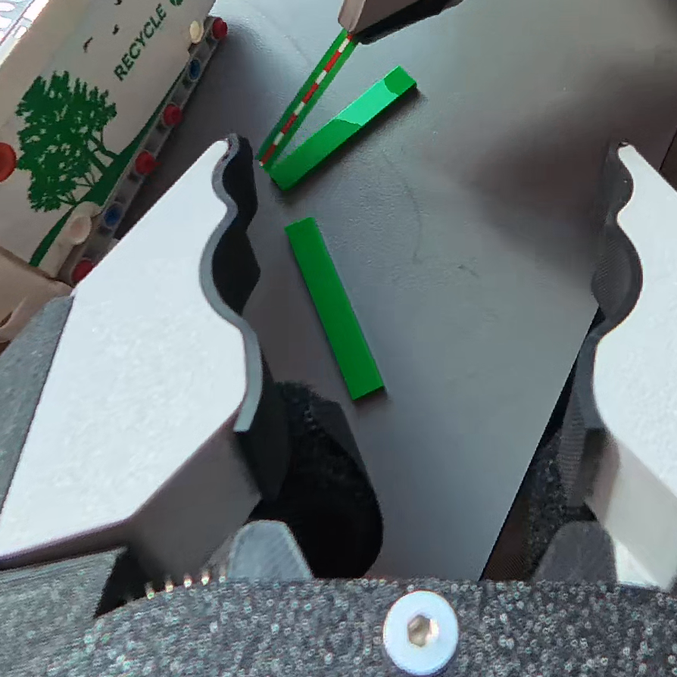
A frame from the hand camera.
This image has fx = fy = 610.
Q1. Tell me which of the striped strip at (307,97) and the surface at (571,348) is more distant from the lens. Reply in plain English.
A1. I think the striped strip at (307,97).

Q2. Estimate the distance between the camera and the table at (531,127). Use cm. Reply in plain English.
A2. Around 15.3 cm.

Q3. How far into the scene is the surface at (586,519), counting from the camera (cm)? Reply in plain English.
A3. Roughly 13.9 cm.

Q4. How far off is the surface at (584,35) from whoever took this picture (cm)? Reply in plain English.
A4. Roughly 15.2 cm from the viewpoint.

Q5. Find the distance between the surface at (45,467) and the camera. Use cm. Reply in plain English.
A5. 7.7 cm from the camera.

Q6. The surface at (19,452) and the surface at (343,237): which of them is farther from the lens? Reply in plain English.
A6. The surface at (343,237), it's more distant.

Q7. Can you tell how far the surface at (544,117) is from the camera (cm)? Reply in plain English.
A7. It's 15.2 cm away.

